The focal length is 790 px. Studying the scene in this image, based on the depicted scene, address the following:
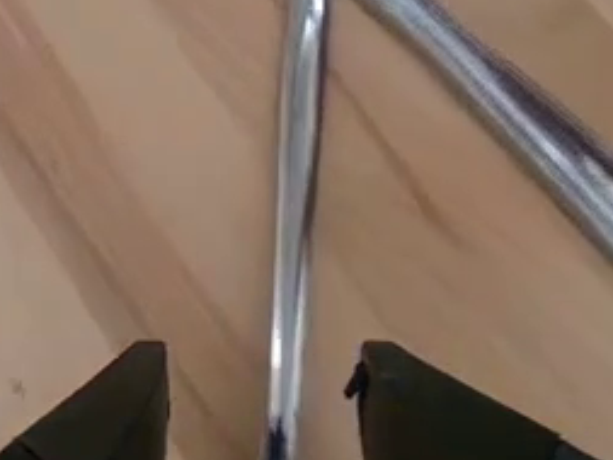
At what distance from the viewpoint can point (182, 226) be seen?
0.518 ft

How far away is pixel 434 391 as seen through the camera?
3.46 inches

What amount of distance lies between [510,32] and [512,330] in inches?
2.87

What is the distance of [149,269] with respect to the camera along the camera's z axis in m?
0.153

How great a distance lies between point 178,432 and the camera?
14.4 cm

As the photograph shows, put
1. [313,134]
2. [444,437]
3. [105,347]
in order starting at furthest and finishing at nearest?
[313,134]
[105,347]
[444,437]

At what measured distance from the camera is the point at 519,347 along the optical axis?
16.7cm

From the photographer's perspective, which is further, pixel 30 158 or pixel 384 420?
pixel 30 158

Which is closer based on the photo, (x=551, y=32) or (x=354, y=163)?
(x=354, y=163)

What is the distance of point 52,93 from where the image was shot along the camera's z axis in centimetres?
16.1

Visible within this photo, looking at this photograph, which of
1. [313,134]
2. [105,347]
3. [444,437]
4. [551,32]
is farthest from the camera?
[551,32]

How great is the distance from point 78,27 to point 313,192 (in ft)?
0.206

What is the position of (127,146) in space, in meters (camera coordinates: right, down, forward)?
(-0.038, -0.017, 0.161)

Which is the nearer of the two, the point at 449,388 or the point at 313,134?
the point at 449,388

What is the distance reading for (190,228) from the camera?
0.158 meters

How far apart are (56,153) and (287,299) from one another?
0.056 meters

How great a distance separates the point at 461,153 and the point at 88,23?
87mm

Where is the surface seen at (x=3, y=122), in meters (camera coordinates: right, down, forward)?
(-0.063, -0.022, 0.156)

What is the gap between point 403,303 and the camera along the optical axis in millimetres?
164

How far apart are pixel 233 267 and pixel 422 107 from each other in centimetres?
5.8

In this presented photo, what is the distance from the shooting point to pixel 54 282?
5.82 inches

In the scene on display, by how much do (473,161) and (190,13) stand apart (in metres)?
0.071

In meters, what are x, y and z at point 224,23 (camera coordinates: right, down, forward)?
(-0.019, -0.047, 0.177)
